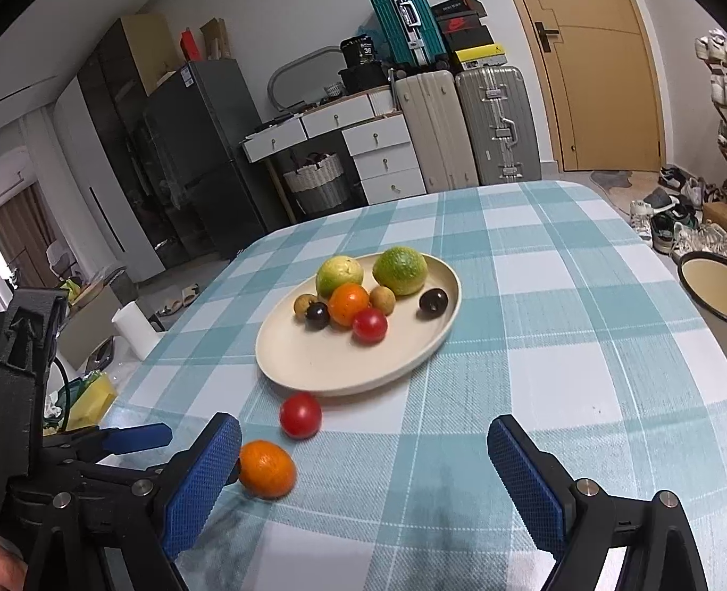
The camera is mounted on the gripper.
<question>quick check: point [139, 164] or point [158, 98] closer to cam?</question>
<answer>point [158, 98]</answer>
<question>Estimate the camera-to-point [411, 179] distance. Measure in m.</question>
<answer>1.97</answer>
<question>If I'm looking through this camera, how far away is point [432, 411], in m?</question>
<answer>0.21</answer>
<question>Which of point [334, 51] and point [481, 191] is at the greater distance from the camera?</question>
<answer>point [334, 51]</answer>
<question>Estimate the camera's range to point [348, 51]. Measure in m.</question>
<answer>1.69</answer>
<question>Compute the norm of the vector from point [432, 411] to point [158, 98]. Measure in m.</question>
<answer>2.98</answer>
